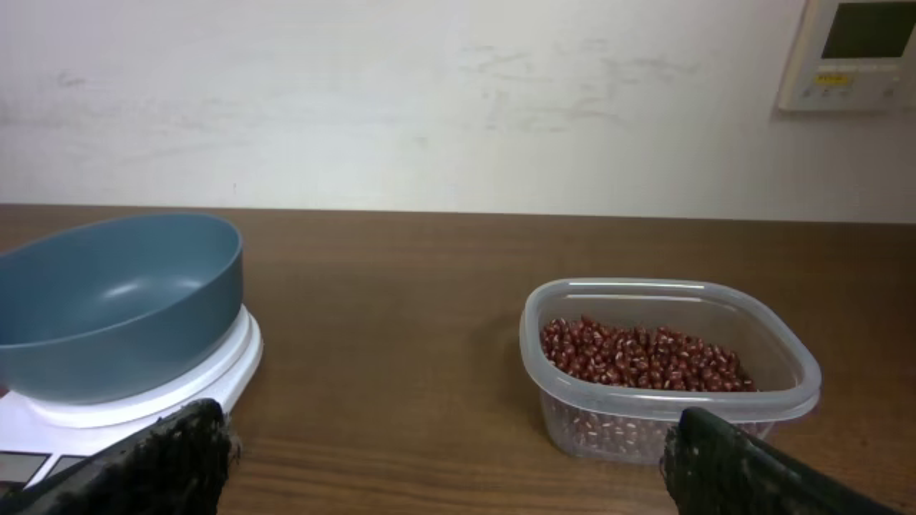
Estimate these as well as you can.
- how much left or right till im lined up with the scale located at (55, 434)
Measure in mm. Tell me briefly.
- Looks like 247 millimetres to the left.
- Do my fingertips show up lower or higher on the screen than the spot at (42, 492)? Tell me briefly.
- The fingertips are higher in the camera image.
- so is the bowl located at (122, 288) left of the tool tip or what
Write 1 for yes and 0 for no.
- 1
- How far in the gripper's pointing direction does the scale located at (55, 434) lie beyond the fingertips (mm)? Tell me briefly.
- 139 millimetres forward.
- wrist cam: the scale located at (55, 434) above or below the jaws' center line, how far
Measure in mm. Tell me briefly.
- Estimate: 147 millimetres down.
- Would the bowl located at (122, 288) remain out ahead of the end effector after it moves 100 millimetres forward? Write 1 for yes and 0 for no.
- 1
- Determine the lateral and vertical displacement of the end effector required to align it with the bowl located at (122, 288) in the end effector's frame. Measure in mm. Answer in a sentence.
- Move the gripper 269 millimetres to the left and 106 millimetres down.
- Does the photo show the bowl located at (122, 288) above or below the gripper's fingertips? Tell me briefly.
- In the photo, the bowl located at (122, 288) is above the gripper's fingertips.
